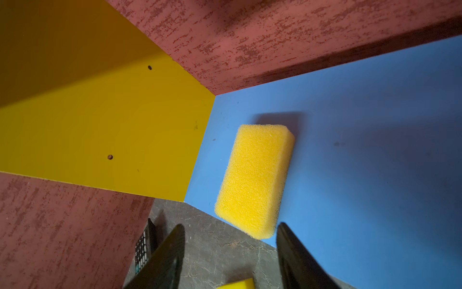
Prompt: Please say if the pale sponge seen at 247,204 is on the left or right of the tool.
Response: right

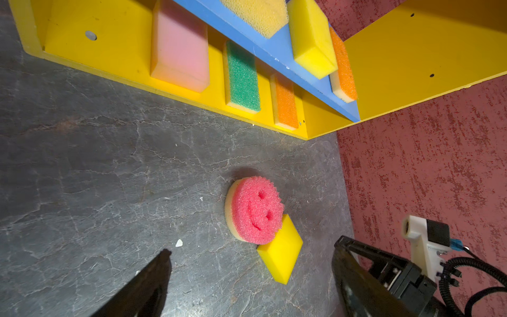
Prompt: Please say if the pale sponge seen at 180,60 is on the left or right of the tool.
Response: left

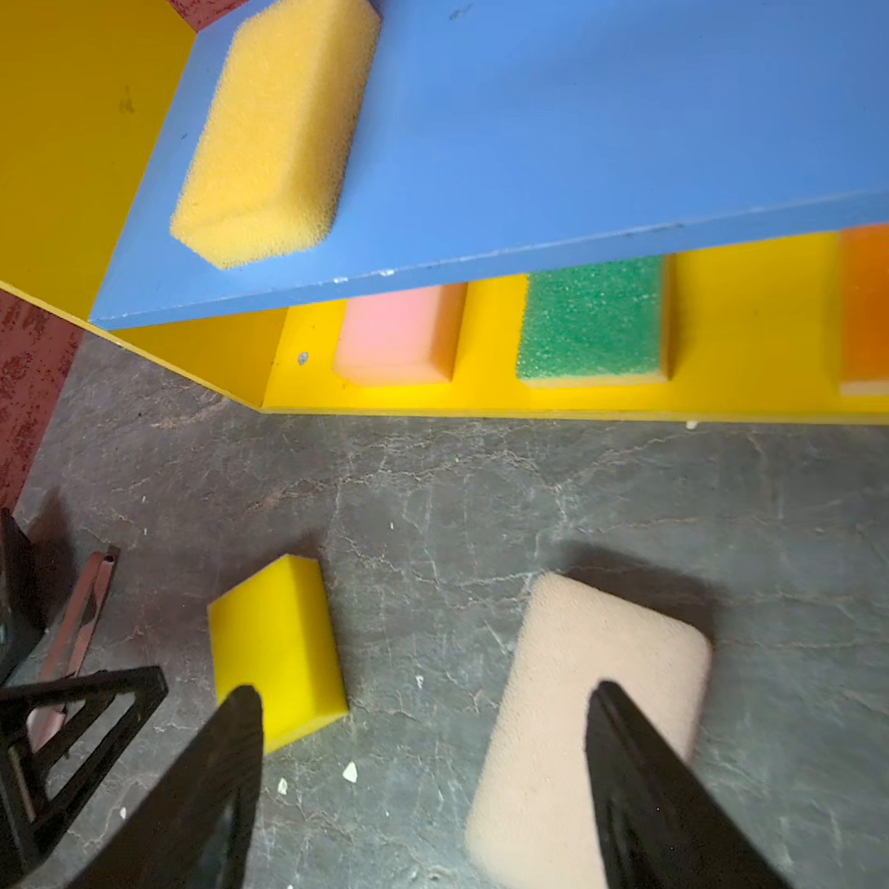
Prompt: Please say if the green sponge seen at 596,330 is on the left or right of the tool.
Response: right

